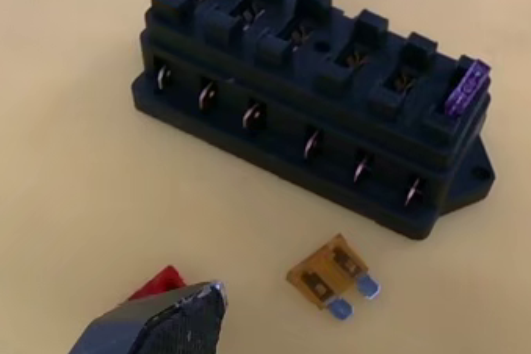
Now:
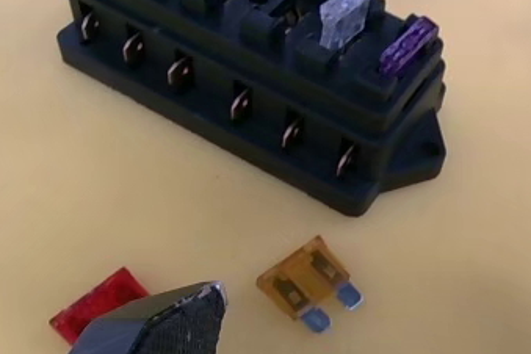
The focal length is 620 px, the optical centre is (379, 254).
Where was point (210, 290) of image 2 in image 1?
on the gripper
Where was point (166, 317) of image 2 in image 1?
on the gripper
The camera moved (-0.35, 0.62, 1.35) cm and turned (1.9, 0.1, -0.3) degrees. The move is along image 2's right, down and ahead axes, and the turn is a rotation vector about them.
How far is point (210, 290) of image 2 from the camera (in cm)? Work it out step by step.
In image 1: it moves with the camera, so can't triangulate
Depth by eye ≈ 10.0 cm
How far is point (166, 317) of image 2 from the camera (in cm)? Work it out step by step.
In image 1: it moves with the camera, so can't triangulate
Depth by eye ≈ 8.0 cm
